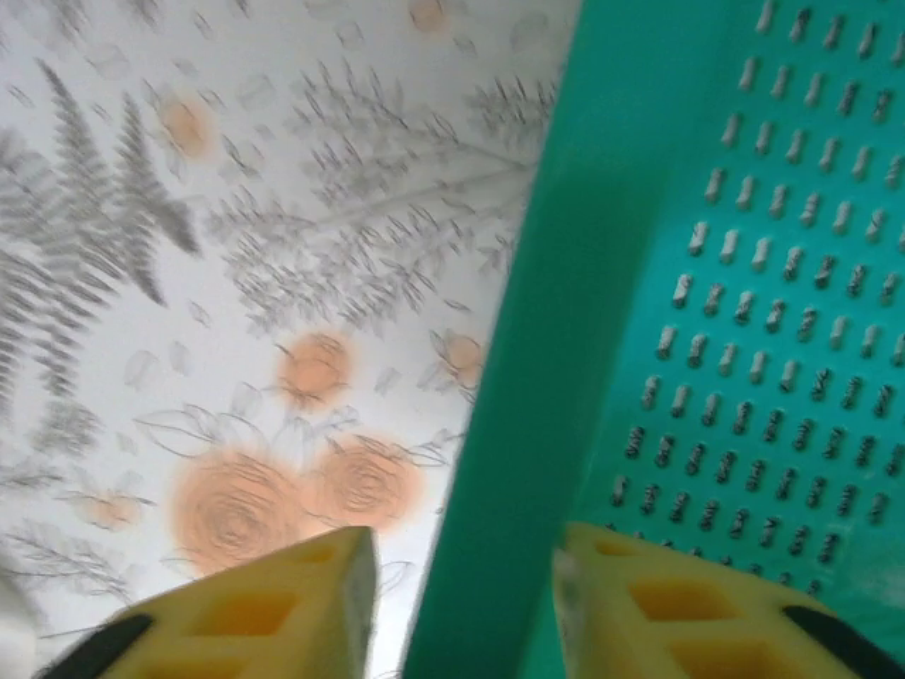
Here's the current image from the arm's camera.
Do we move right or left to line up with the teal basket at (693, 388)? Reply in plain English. Compared with the jaws, the teal basket at (693, 388) is off to the right.
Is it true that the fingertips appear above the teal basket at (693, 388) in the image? No.
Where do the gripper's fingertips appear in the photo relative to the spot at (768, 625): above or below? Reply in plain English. The gripper's fingertips appear above the spot at (768, 625) in the photo.
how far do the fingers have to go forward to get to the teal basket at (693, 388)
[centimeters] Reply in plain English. The fingertips would draw level with the teal basket at (693, 388) after a forward move of 5.6 cm.
